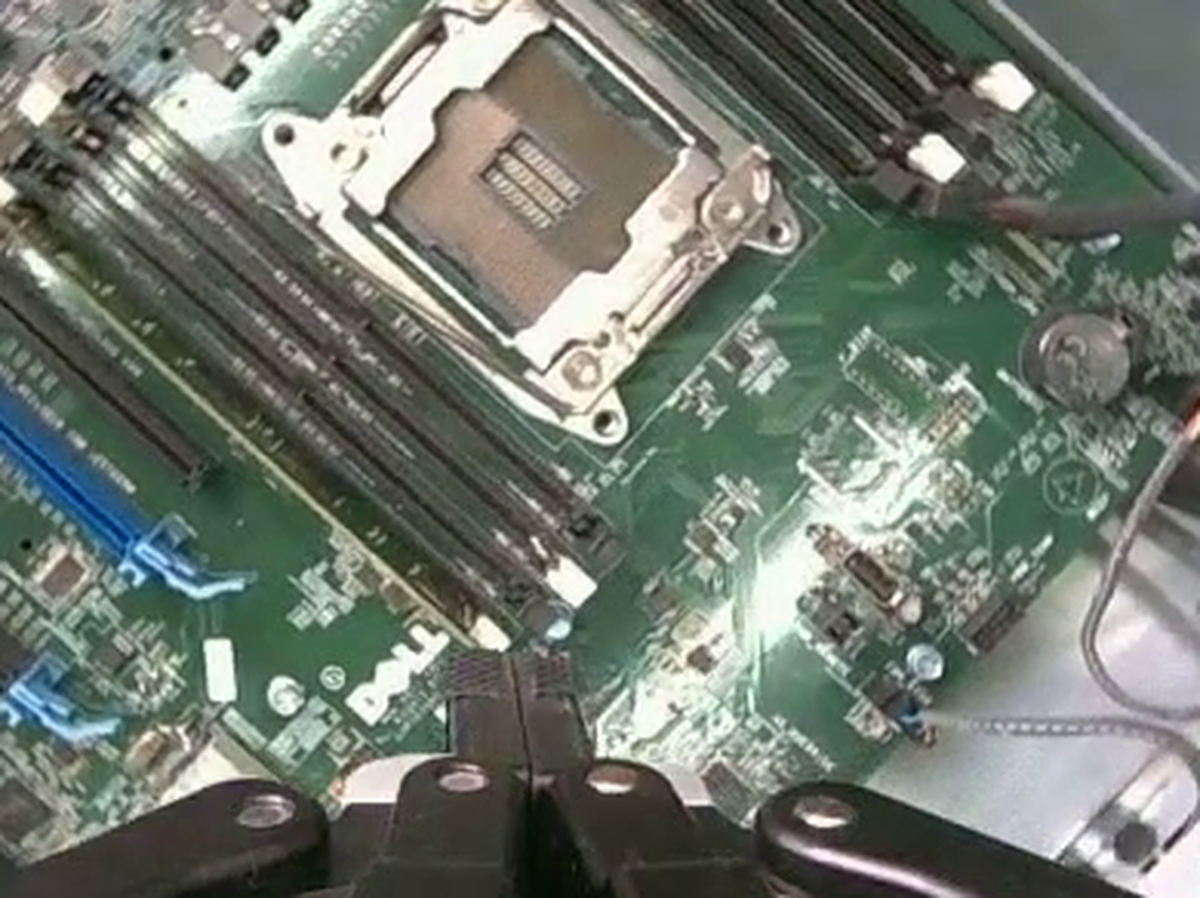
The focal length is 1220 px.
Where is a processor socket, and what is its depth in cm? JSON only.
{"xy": [515, 170], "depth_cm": 26.6}
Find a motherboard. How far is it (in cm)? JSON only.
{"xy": [392, 244], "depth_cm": 26.7}
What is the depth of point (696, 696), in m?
0.268
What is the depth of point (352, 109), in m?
0.264
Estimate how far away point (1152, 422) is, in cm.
26.5
